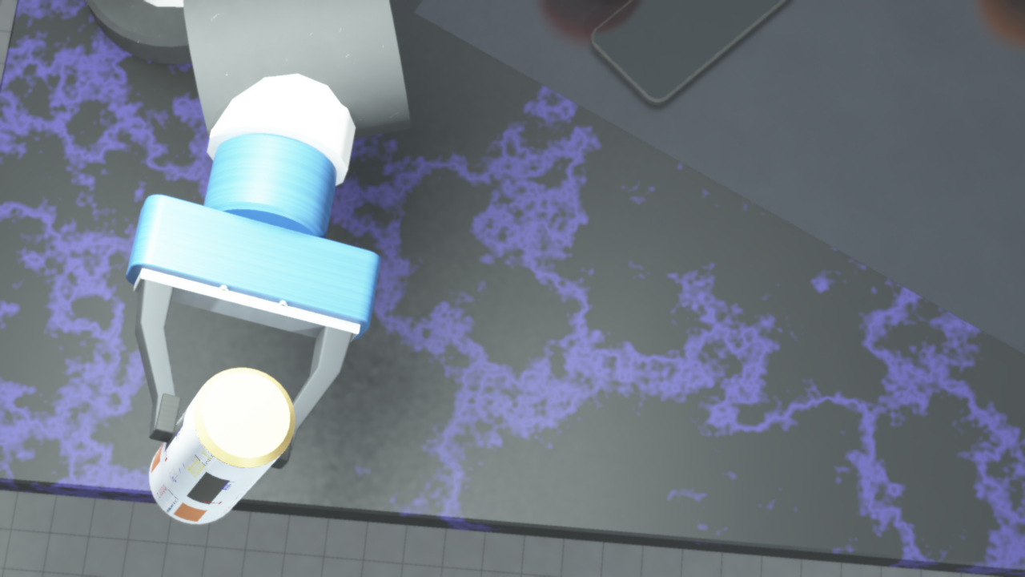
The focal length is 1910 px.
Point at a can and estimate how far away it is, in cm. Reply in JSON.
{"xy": [222, 445], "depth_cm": 96.4}
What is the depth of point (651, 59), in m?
1.367
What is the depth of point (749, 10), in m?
1.380
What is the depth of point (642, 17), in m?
1.379
